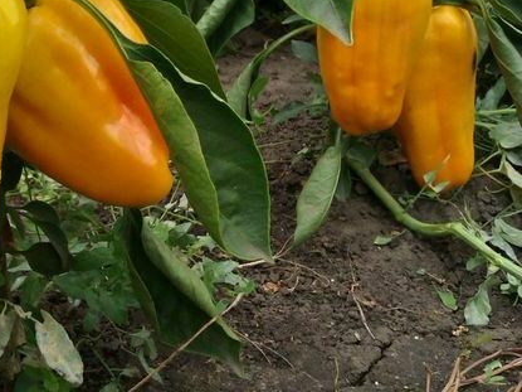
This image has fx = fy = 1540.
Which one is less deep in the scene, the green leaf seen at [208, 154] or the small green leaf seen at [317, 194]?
green leaf

